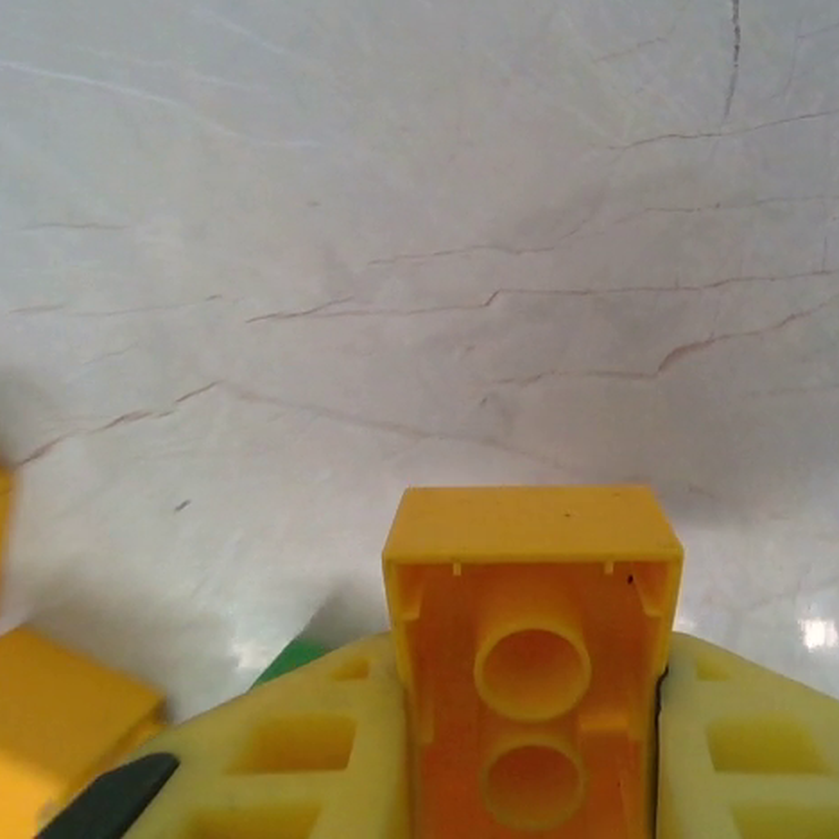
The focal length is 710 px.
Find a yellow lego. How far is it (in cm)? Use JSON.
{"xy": [531, 596], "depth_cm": 7.4}
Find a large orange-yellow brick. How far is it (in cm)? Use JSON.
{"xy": [45, 717], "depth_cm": 14.3}
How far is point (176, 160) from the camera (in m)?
0.139
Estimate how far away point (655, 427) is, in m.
0.136
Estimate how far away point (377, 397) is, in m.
0.142
